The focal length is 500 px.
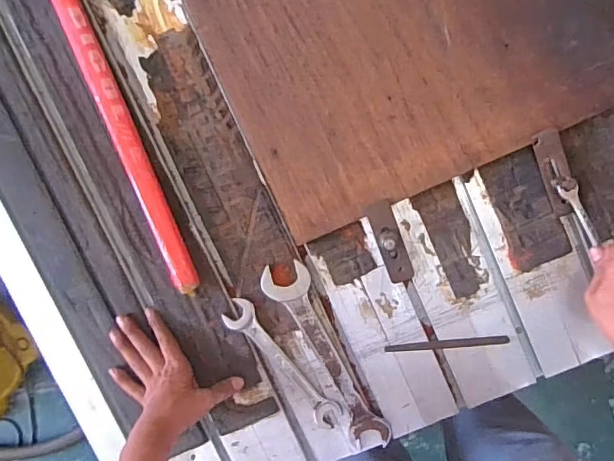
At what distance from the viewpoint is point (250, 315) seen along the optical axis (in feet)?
2.02

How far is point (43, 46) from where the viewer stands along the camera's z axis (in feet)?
2.08

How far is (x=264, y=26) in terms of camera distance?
581 mm

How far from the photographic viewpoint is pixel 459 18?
54.5cm

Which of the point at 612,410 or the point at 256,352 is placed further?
the point at 612,410

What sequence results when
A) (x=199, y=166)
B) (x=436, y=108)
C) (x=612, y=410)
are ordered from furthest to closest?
(x=612, y=410)
(x=199, y=166)
(x=436, y=108)

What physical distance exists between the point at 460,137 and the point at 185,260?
345 mm

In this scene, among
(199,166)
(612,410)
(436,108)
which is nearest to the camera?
(436,108)

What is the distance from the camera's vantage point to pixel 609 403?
1286mm

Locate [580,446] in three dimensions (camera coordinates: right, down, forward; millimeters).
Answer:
(766, 603, 1295)

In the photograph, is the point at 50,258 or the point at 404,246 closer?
the point at 404,246

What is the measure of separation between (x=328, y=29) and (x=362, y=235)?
230 mm

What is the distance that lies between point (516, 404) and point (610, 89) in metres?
0.51

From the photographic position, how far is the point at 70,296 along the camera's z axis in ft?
2.11

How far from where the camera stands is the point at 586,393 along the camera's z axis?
1.33 meters

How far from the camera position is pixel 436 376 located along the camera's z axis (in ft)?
1.96

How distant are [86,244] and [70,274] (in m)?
0.04

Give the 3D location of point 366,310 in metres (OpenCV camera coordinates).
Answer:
(0.074, 0.097, 0.598)

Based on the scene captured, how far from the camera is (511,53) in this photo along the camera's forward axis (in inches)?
21.30

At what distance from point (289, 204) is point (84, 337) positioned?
30.7cm

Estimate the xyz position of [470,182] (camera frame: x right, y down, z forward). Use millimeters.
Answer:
(192, -56, 572)

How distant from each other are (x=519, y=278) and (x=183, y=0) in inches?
19.53
